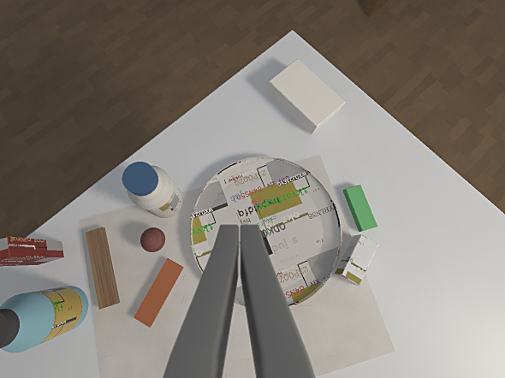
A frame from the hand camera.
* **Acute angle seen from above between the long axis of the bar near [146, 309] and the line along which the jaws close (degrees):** 63
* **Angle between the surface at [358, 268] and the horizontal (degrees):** 0
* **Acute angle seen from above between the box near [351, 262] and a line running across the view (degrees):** 59
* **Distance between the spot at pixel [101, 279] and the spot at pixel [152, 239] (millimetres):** 79
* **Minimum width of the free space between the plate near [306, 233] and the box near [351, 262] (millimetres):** 6
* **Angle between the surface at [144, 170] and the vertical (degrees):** 90
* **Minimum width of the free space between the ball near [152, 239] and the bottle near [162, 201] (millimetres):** 14
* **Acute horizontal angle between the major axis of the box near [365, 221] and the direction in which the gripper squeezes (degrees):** 74
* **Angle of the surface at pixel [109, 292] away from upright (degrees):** 89
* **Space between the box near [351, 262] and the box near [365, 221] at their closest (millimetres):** 8
